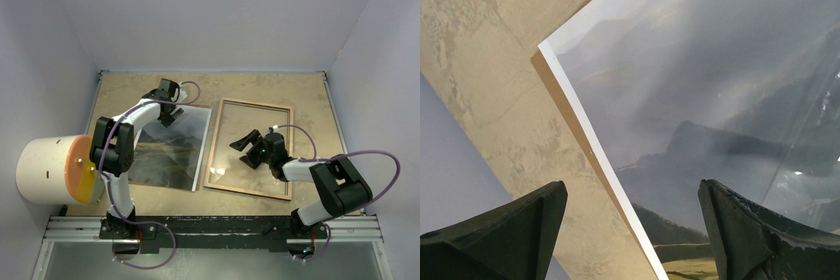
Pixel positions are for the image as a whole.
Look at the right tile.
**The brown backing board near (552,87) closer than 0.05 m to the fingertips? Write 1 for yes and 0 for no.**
0

